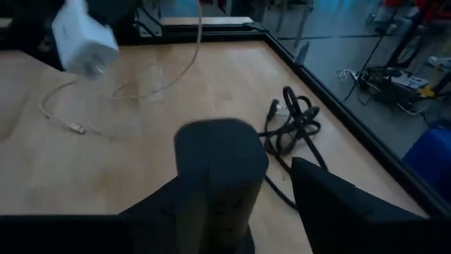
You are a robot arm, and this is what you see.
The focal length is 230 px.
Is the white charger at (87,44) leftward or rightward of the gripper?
Left
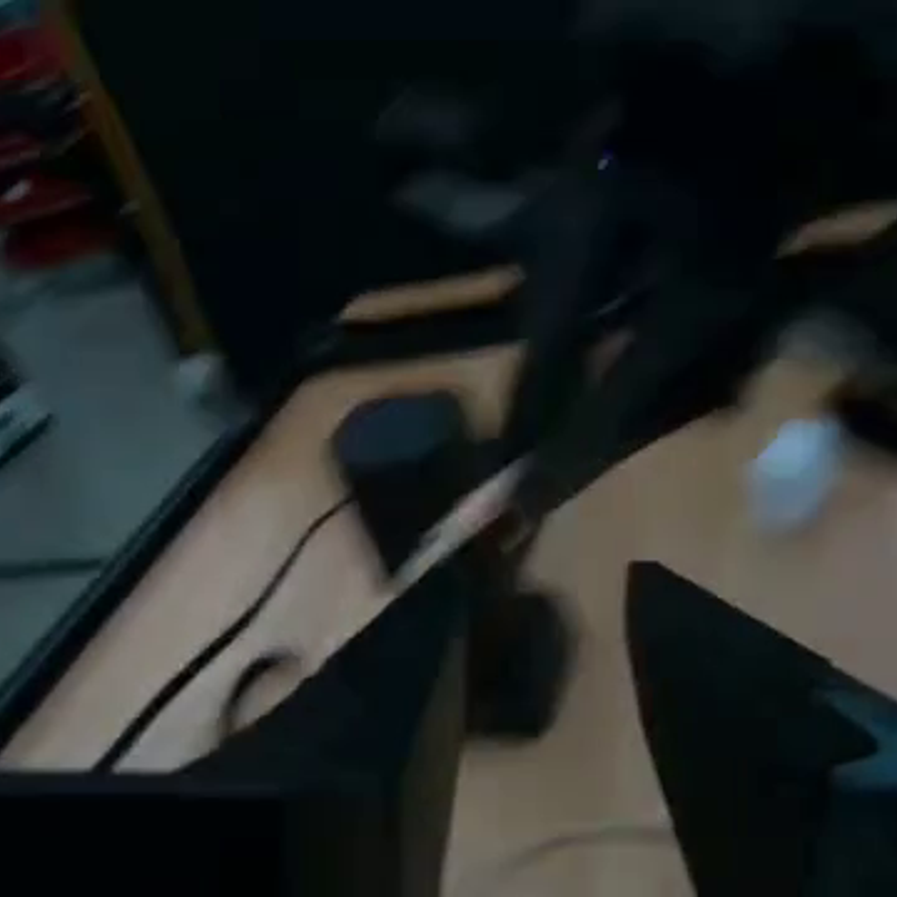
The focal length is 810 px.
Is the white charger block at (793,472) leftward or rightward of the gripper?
Right
